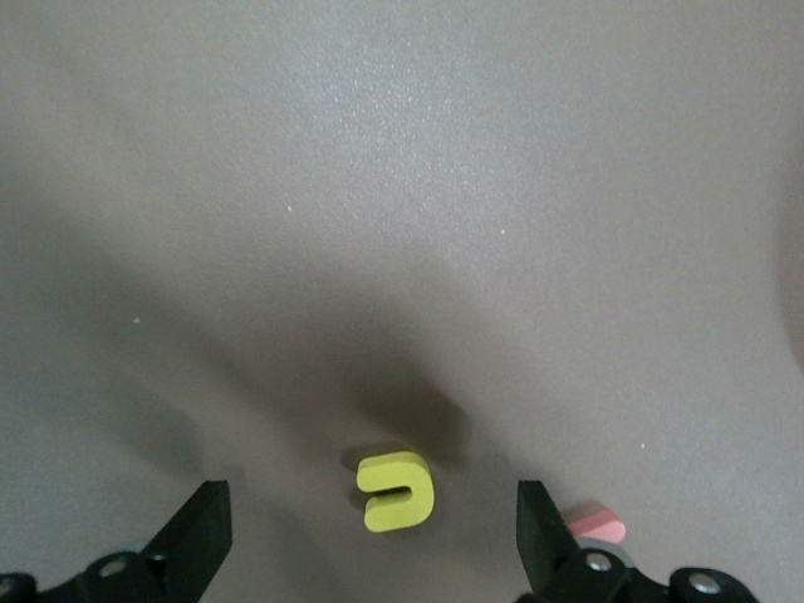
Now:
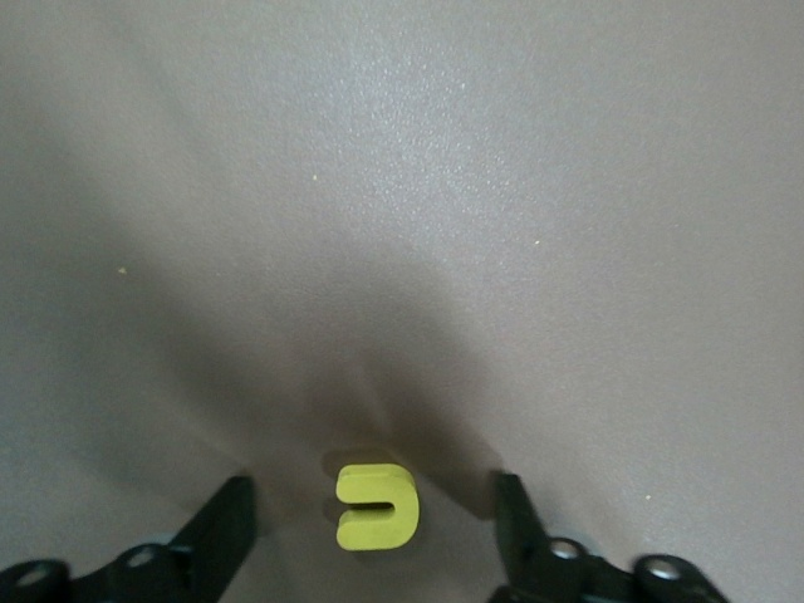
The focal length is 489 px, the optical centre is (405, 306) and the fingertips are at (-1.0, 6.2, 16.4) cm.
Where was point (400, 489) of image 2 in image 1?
[414, 473]
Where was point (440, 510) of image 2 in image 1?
[455, 486]
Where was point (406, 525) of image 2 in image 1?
[424, 504]
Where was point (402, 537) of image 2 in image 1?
[422, 514]
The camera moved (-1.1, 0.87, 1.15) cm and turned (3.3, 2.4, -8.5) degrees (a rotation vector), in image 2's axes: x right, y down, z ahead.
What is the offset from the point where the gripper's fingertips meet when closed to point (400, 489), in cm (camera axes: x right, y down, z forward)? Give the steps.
Match in image 1: (414, 473)
Lens distortion: small
With the camera's turn undone = (414, 473) rotated by (-3.3, -2.4, 8.5) degrees = (366, 503)
Disparity in x = 366 - 400 = -34 px
Pixels from centre = 366 - 405 = -39 px
Depth = (focal length * move right - pixels from centre * move ahead) / disparity = (489 * (-1.1) - (-39) * 1.15) / (-34) = (-537.9 - (-44.85)) / (-34) = -493.05 / (-34) = 14.5 cm
Right of the camera = (x - centre x) * depth / focal length = (400 - 405) * 14.5 / 489 = -0.1 cm
Down from the camera = (y - centre y) * depth / focal length = (489 - 306) * 14.5 / 489 = 5.4 cm
From the fingertips = (right, down, depth) - fingertips = (-0.1, 5.4, 14.5) - (-1.0, 6.2, 16.4) = (0.9, -0.8, -1.9) cm
Would closing now pinch that exact spot? yes
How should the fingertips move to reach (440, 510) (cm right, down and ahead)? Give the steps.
Match in image 1: (455, 486)
Lens distortion: small
With the camera's turn undone = (455, 486) rotated by (-3.3, -2.4, 8.5) degrees = (406, 522)
Disparity in x = 406 - 440 = -34 px
Pixels from centre = 406 - 405 = 1 px
Depth = (focal length * move right - pixels from centre * move ahead) / disparity = (489 * (-1.1) - 1 * 1.15) / (-34) = (-537.9 - 1.15) / (-34) = -539.05 / (-34) = 15.9 cm
Right of the camera = (x - centre x) * depth / focal length = (440 - 405) * 15.9 / 489 = 1.1 cm
Down from the camera = (y - centre y) * depth / focal length = (510 - 306) * 15.9 / 489 = 6.6 cm
From the fingertips = (right, down, depth) - fingertips = (1.1, 6.6, 15.9) - (-1.0, 6.2, 16.4) = (2.1, 0.4, -0.5) cm
Would closing now pinch that exact spot? maybe
